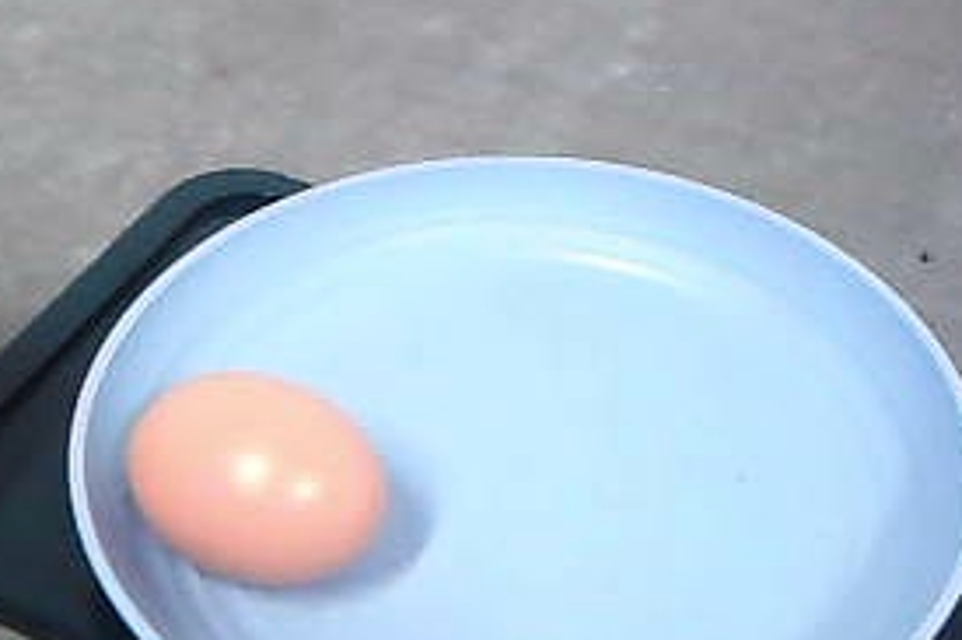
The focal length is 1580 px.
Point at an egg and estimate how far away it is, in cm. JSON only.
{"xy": [260, 480], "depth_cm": 31.8}
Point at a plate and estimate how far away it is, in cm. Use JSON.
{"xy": [680, 445], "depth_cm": 37.4}
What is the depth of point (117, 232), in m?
0.450
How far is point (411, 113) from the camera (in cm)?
50.0
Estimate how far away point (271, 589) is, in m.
0.340
